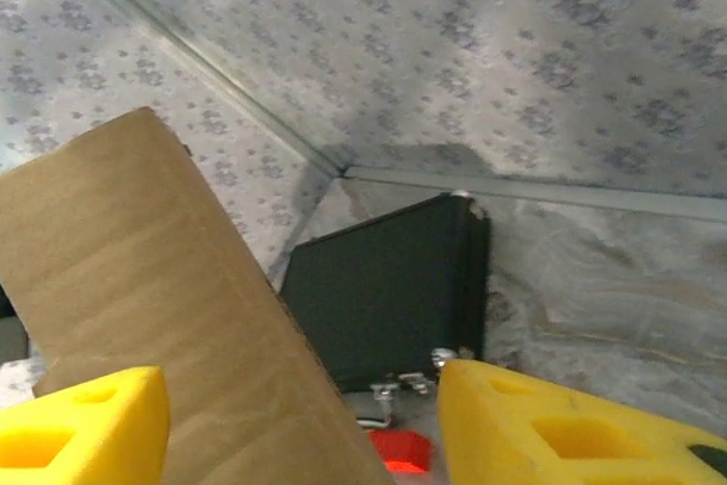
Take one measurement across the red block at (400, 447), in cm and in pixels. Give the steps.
Actual size ≈ 3.7 cm
Edge pixels: (400, 431), (400, 471)
Apparent size = 471 - 431 = 40 px
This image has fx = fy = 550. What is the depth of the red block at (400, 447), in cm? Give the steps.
Distance = focal length * actual size / apparent size = 550 * 3.7 / 40 = 50.9 cm
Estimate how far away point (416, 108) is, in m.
0.645
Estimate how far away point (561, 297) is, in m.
0.514
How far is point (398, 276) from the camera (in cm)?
59.9
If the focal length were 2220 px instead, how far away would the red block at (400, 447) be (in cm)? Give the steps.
Distance = focal length * actual size / apparent size = 2220 * 3.7 / 40 = 205.3 cm
